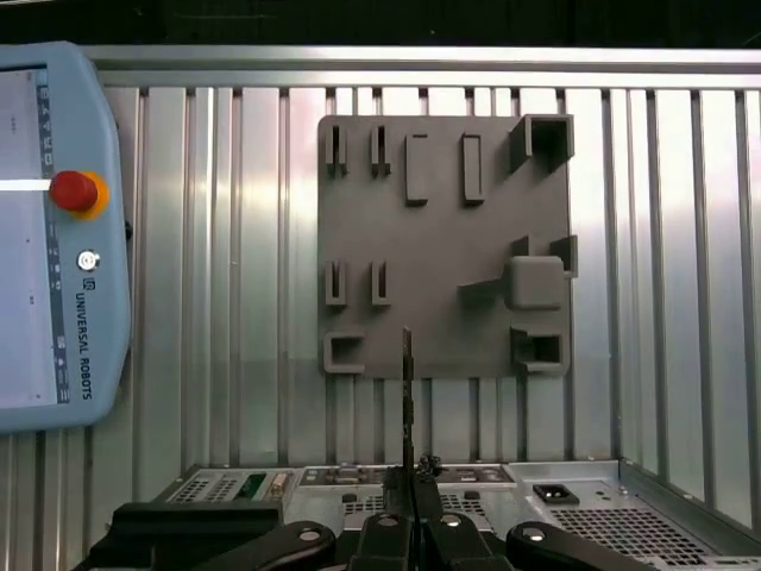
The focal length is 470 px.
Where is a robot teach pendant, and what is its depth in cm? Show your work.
Location: (54, 238)
Endpoints: (65, 43), (65, 426)
Apparent size = 426 - 43 = 383 px
Actual size: about 29.0 cm
Depth = focal length * actual size / apparent size = 470 * 29.0 / 383 = 35.6 cm
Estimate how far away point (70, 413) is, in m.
0.35
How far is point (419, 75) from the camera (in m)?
0.40
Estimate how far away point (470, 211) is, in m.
0.39
